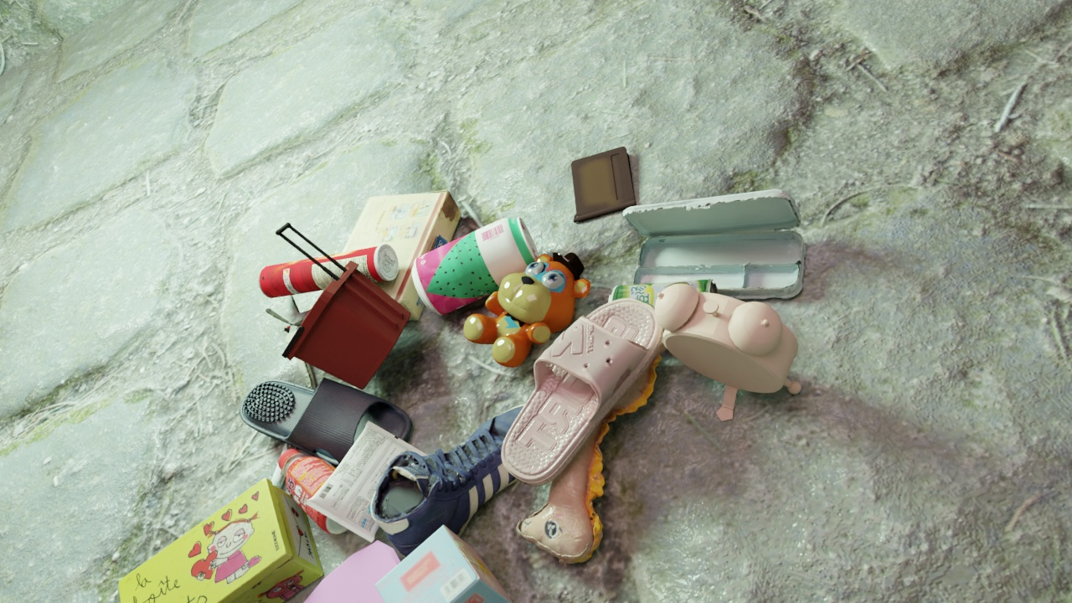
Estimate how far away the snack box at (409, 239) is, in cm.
116.7
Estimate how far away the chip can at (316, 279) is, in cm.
111.7
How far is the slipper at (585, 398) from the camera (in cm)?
82.6
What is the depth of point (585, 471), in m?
0.81
